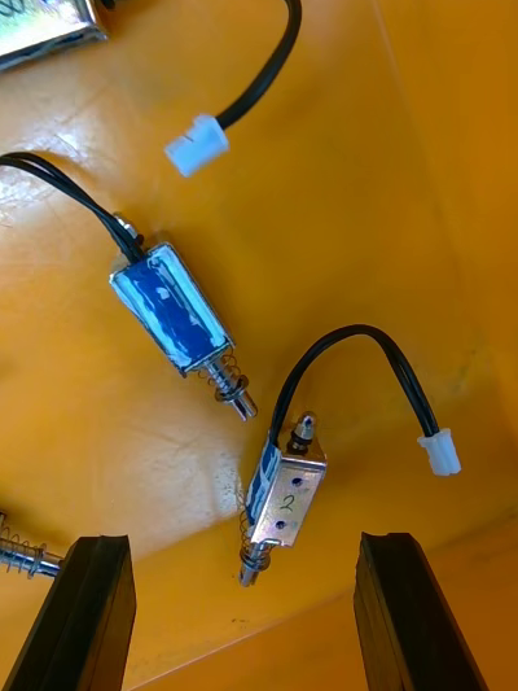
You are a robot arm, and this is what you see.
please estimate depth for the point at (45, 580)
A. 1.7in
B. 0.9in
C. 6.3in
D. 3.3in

C. 6.3in

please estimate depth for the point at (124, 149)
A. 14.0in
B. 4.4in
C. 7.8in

B. 4.4in

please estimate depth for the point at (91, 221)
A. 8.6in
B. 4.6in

B. 4.6in

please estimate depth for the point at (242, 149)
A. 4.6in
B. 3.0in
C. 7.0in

A. 4.6in

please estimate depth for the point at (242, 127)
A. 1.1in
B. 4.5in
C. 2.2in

B. 4.5in

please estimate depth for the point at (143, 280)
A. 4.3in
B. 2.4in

A. 4.3in

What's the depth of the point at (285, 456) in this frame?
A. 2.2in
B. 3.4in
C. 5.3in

C. 5.3in

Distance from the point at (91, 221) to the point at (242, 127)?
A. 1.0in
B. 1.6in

B. 1.6in

